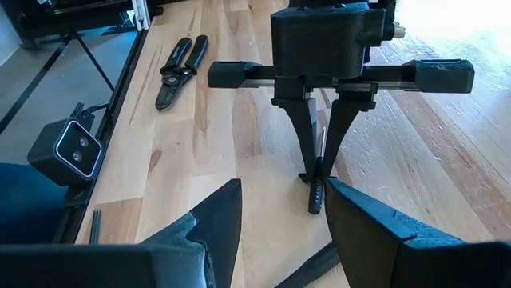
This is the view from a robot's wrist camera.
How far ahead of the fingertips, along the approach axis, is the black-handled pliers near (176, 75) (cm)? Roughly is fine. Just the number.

26

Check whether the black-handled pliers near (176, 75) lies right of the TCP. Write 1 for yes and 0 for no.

0

